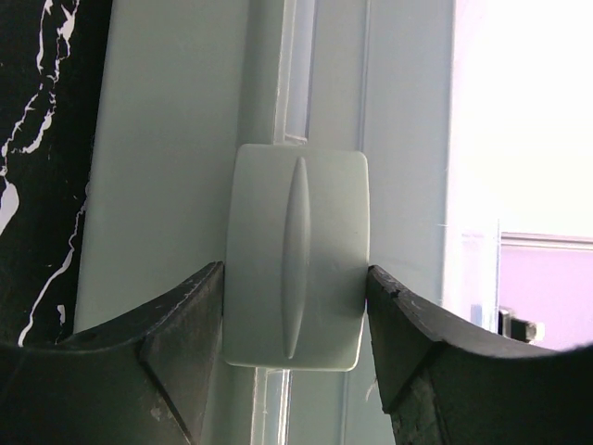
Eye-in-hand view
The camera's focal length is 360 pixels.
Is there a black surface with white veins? Yes, there is a black surface with white veins on the left.
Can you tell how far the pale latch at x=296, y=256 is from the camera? Approx. 13.9 cm
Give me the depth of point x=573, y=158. Approx. 89.9 cm
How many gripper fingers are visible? Two gripper fingers are visible.
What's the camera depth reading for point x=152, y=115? Approx. 18.4 cm
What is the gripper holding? It is holding a pale, rounded rectangular piece with a raised ridge down its middle.
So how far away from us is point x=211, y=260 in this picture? Approx. 17.5 cm
